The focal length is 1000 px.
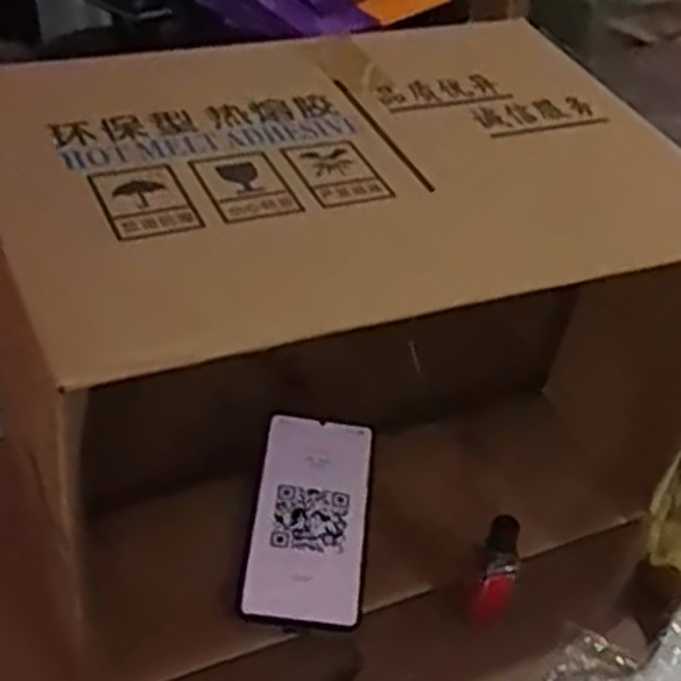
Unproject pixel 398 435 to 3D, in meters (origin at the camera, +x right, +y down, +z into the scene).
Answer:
(0.042, 0.068, 0.720)

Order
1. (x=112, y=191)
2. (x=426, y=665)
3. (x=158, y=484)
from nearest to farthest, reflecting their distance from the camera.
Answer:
(x=112, y=191)
(x=426, y=665)
(x=158, y=484)

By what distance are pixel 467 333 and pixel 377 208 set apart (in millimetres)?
177

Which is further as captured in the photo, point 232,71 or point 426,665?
point 232,71

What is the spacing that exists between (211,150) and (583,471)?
1.227 feet

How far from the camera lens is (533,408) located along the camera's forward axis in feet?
2.412

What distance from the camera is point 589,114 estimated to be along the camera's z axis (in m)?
0.629

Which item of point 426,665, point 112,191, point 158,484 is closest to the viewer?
point 112,191

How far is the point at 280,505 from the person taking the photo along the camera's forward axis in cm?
64.5

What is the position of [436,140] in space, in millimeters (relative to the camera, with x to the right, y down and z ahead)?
(56, -116, 589)

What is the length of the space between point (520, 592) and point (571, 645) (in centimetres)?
4.5

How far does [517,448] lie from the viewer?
741 mm

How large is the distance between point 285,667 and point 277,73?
0.381 meters

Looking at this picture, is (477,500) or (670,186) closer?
(670,186)

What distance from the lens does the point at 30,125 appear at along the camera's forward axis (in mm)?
554

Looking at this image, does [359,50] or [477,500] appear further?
[477,500]

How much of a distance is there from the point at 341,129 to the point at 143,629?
311mm

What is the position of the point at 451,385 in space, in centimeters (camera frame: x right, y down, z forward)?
(7.9, 3.2, 71.0)

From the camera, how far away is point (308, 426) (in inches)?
27.06

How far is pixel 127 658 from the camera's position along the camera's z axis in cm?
57.3

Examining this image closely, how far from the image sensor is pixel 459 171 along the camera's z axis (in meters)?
0.562

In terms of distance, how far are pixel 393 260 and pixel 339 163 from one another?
7.5 centimetres

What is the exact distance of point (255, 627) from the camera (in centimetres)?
59.5
